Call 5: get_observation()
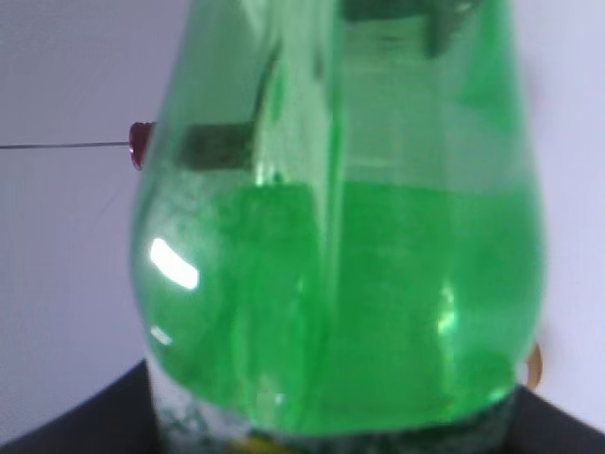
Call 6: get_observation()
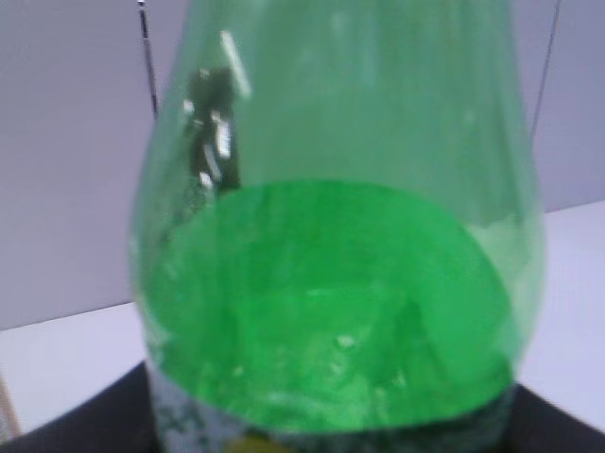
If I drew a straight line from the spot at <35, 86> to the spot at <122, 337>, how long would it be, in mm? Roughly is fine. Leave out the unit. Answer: 182
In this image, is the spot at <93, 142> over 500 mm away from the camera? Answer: no
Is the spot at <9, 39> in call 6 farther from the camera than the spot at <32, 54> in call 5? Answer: no
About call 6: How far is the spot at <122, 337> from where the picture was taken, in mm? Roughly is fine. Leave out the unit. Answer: 344
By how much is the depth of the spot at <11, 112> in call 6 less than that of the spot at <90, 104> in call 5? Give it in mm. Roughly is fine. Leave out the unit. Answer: 93
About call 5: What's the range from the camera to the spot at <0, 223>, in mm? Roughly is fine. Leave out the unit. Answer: 398
